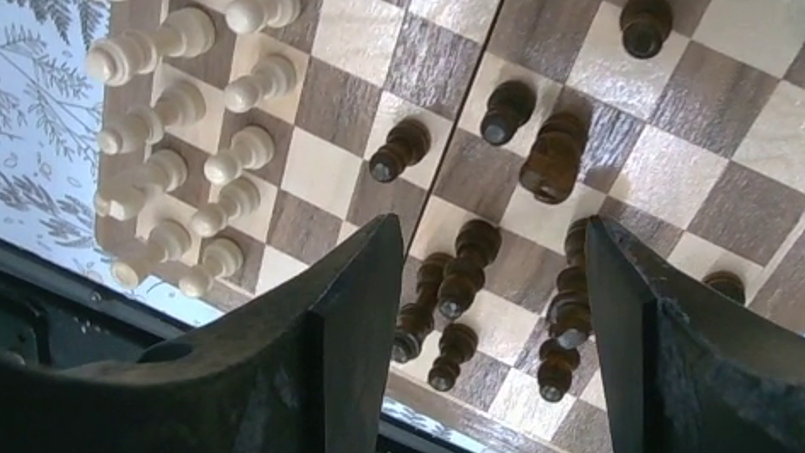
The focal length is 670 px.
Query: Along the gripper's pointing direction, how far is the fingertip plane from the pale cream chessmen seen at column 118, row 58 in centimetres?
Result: about 7.5 centimeters
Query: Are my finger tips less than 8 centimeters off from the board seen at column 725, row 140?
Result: no
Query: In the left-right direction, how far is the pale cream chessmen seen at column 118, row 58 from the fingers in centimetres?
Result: left 11.7 centimeters
